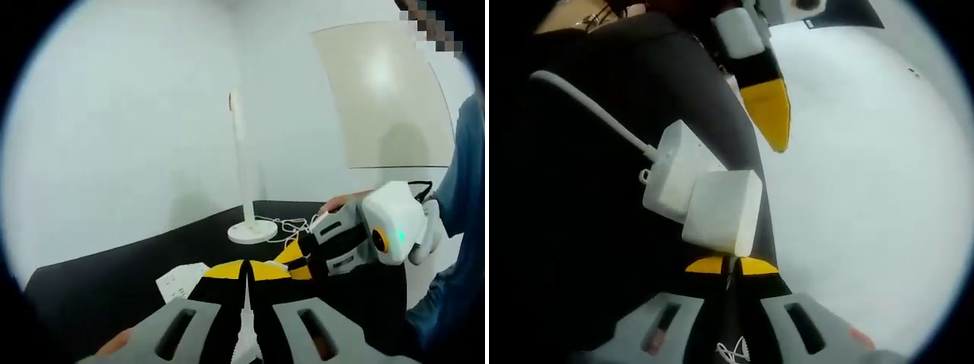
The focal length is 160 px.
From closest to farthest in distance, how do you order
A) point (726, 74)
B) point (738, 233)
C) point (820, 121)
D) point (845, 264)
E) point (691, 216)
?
point (738, 233), point (691, 216), point (845, 264), point (820, 121), point (726, 74)

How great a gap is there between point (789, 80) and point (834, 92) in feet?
1.024

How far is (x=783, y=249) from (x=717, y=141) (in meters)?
0.460

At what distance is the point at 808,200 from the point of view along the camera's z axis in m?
0.566

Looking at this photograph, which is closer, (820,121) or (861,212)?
(861,212)

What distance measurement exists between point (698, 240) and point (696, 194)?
0.041 m

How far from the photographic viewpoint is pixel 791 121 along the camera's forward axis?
721 mm

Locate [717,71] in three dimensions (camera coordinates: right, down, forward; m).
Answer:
(-0.053, -0.401, 0.473)

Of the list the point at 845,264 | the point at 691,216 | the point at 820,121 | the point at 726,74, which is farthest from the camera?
the point at 726,74

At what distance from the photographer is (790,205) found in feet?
1.935

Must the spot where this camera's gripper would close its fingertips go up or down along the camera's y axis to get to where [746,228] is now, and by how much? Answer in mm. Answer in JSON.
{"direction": "up", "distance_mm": 22}

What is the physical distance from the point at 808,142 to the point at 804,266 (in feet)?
1.699

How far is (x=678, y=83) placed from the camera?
21.8cm

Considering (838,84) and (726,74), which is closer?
(838,84)

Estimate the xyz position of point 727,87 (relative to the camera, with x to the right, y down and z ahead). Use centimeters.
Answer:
(-1.9, -36.0, 52.5)

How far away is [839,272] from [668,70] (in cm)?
72.6

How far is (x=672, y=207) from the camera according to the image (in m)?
0.124

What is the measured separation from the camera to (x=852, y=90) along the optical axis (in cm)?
60.8

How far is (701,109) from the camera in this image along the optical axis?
0.275 meters

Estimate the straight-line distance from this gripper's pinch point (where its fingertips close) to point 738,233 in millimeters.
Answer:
32

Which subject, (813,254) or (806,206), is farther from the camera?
(806,206)

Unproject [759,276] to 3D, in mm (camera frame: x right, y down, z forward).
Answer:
(15, 53, 80)

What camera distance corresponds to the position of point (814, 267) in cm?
46.2

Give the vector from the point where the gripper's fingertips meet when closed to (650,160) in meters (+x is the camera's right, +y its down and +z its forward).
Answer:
(-0.089, -0.077, 0.009)

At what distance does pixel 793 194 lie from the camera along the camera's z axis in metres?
0.600

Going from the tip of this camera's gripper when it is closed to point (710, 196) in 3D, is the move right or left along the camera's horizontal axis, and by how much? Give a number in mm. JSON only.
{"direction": "left", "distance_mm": 29}

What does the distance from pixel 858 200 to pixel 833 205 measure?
10.9cm
